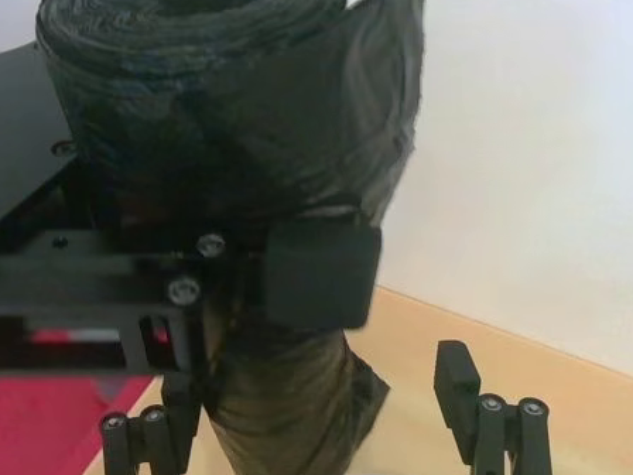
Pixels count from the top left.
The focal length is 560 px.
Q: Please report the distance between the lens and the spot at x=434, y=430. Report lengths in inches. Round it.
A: about 14 in
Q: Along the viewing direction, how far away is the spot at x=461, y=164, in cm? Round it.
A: about 27 cm
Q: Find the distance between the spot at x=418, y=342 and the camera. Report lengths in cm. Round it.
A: about 34 cm
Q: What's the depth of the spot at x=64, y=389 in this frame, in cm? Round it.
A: about 35 cm
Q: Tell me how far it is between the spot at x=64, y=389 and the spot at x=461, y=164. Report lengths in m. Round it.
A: about 0.28 m
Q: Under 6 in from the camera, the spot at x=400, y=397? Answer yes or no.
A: no
